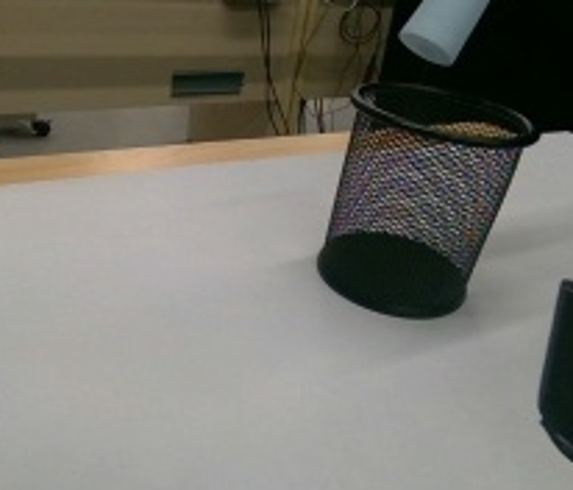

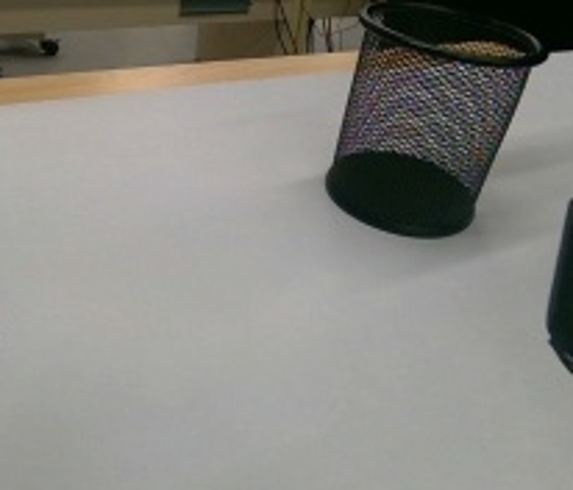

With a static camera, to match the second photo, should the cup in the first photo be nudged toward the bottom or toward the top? toward the top
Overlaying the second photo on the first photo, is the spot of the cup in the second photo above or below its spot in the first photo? above
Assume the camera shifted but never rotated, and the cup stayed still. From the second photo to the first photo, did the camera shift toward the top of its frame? yes
